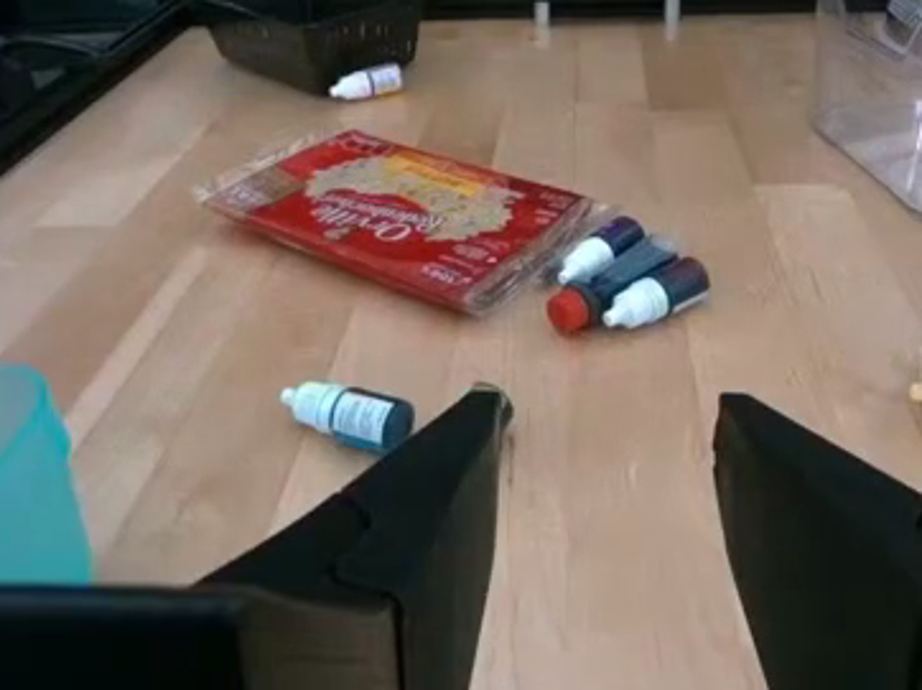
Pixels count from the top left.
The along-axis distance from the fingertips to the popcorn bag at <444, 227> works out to 27.1 cm.
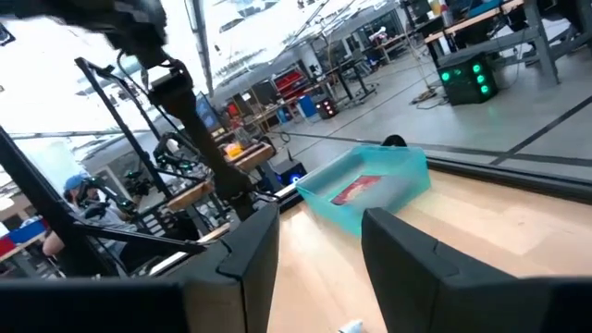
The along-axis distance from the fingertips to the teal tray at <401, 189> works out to 36.2 cm.
